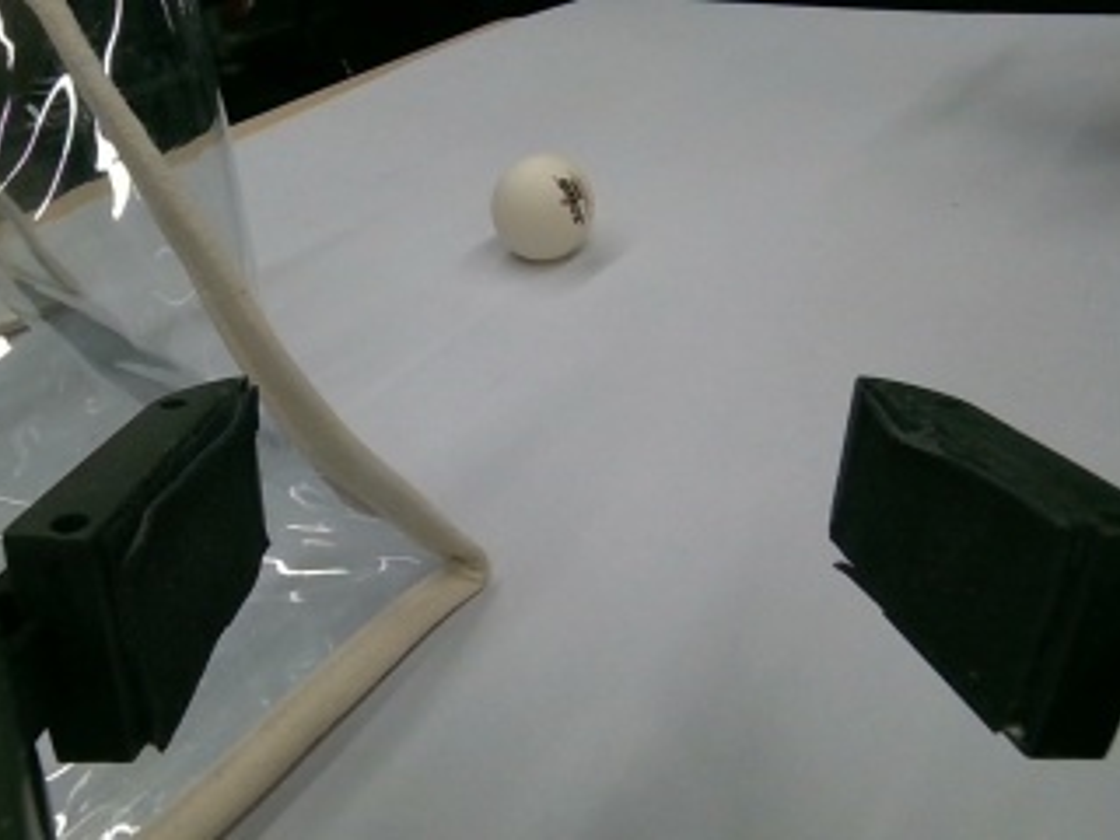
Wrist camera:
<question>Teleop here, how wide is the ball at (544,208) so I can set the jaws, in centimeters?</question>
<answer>3.9</answer>
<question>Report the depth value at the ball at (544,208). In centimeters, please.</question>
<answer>28.4</answer>
